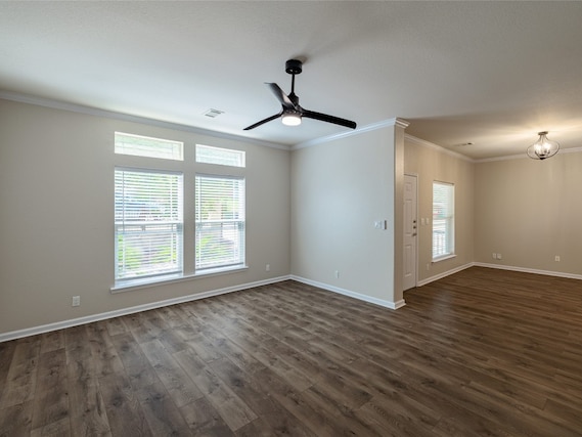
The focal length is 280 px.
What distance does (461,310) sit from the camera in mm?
4020

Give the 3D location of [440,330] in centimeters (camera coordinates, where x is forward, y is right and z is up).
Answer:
(340, 184, -137)

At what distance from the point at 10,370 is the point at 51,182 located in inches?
81.7

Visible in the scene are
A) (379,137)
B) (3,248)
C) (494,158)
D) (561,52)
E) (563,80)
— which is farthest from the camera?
(494,158)

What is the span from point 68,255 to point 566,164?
9133 mm

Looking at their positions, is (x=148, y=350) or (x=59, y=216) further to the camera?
(x=59, y=216)

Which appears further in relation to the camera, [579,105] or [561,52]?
[579,105]

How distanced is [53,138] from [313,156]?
12.7 feet

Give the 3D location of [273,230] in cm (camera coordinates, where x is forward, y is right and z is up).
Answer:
(574, -34, -25)

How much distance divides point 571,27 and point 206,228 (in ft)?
15.7

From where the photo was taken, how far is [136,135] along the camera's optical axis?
4.19 m

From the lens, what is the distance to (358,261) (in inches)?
185

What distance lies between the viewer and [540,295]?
4681mm

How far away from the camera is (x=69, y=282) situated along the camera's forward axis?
12.1 feet

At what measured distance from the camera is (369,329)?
3.48 meters

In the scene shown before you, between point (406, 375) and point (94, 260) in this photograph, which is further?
point (94, 260)

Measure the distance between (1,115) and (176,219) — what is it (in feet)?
7.32

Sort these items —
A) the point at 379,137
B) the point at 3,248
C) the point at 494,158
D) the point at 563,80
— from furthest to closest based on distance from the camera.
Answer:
the point at 494,158
the point at 379,137
the point at 3,248
the point at 563,80

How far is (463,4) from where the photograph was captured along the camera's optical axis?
1.76m

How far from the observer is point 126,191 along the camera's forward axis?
13.4ft

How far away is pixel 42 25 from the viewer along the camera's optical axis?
211 cm

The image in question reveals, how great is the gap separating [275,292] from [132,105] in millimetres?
3552

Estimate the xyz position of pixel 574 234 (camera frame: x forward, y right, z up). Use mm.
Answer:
(5724, 6012, -345)
